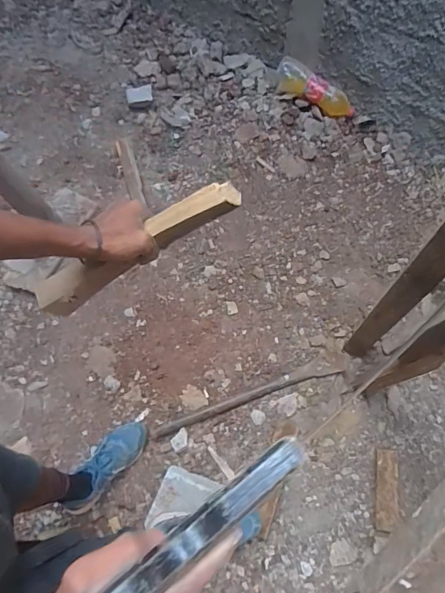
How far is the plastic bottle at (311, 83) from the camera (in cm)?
162.5
